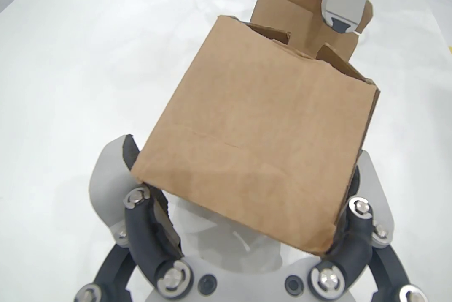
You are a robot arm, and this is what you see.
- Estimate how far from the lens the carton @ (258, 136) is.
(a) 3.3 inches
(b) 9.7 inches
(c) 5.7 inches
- (a)
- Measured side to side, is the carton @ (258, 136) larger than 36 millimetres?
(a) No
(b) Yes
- (b)
